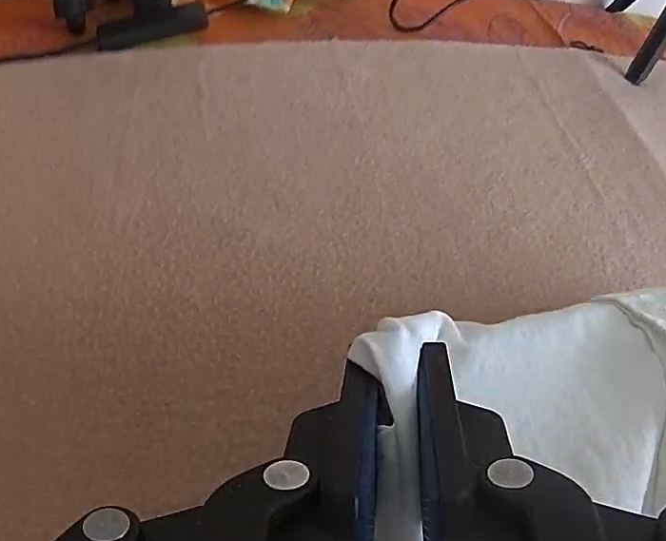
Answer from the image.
Along the viewing direction, how far away is the spot at pixel (441,100)?
Answer:
~12.7 inches
Given the spot at pixel (588,247) and the spot at pixel (177,540), return the one farther from the camera.
Answer:
the spot at pixel (588,247)
From the camera, how far is the spot at pixel (228,370)?
Answer:
~8.3 inches
Distance of the spot at pixel (582,117) relative to the spot at pixel (177,540)?
Answer:
~13.6 inches
depth of the spot at pixel (294,289)
Answer:
~9.2 inches
The spot at pixel (582,117): more than 30 inches from the lens or not?
Answer:
no
Tell me if the spot at pixel (475,488) is nearer to the camera than 1 inch.
Answer:
no
